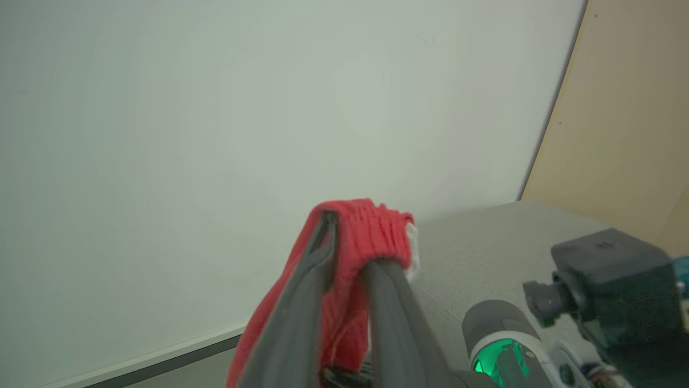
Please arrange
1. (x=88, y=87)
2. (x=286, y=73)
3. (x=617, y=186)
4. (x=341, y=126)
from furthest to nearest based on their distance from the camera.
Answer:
1. (x=617, y=186)
2. (x=341, y=126)
3. (x=286, y=73)
4. (x=88, y=87)

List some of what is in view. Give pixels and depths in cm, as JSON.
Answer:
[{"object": "beige panel", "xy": [630, 124], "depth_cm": 80.2}]

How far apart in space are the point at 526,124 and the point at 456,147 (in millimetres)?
497

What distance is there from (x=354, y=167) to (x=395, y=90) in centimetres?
23.0

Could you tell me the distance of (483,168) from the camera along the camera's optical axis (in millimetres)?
1085

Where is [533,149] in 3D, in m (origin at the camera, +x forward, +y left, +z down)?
(1.267, -0.933, -0.281)

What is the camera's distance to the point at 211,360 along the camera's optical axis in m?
0.630

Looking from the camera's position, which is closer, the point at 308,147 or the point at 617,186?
the point at 308,147

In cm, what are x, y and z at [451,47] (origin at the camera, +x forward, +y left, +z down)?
(73.1, -30.4, -45.3)

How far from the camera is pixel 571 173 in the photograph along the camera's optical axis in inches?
39.87

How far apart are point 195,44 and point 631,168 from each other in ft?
4.131

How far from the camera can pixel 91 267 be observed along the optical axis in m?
0.449

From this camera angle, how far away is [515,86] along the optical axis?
98.4 cm

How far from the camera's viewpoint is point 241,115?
508 millimetres

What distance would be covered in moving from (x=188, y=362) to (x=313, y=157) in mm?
585

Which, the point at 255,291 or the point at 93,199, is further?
the point at 255,291

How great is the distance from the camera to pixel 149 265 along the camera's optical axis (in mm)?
505

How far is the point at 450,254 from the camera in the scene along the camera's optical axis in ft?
2.009
